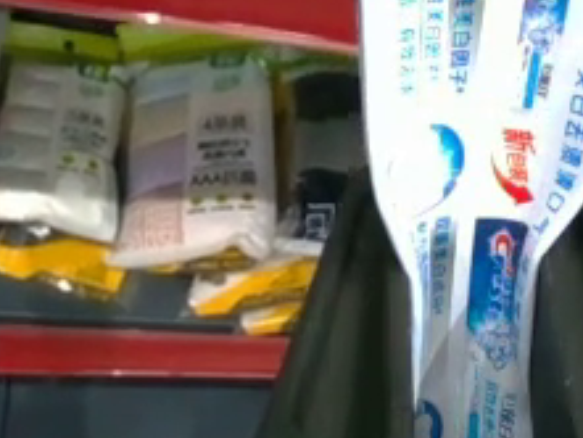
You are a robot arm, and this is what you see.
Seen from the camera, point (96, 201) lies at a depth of 659 millimetres.
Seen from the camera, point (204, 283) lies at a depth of 668 millimetres.
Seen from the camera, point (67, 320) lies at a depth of 654 millimetres.
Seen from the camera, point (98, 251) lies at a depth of 670 millimetres.
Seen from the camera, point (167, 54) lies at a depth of 723 millimetres.
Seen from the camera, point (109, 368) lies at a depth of 671 millimetres.
